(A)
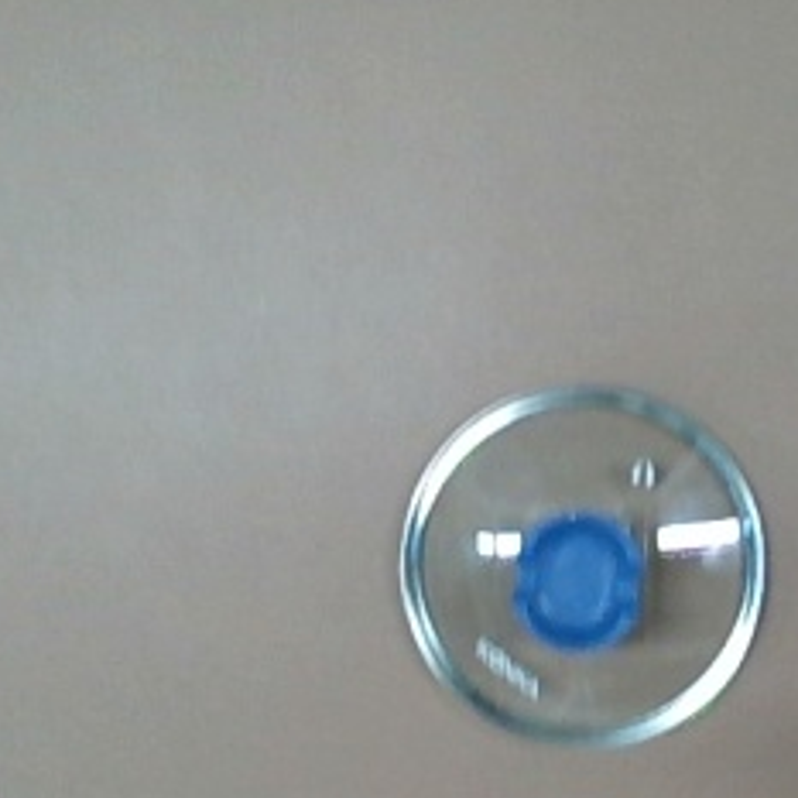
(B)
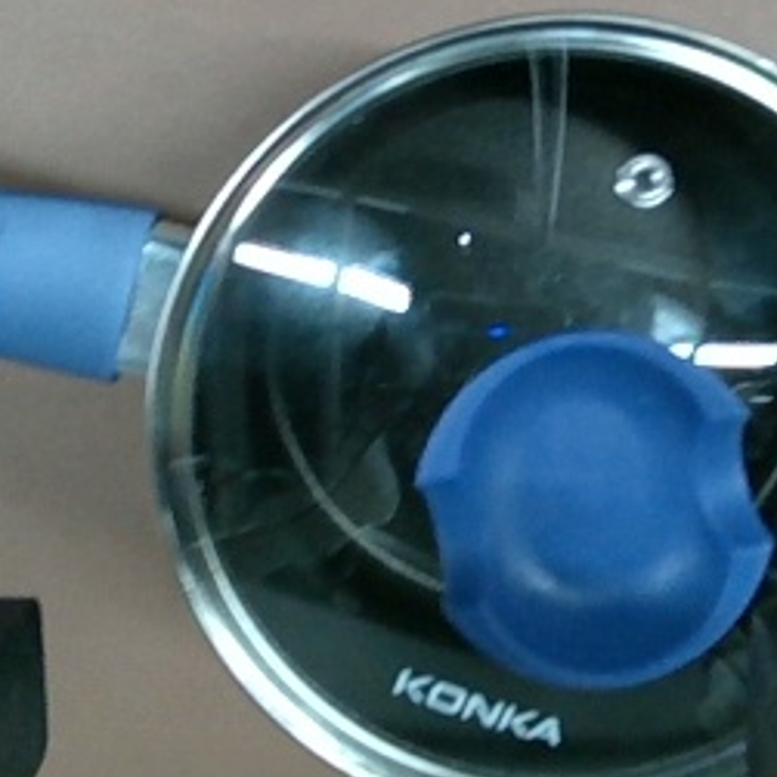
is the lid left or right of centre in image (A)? Right.
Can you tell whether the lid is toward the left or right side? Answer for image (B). Right.
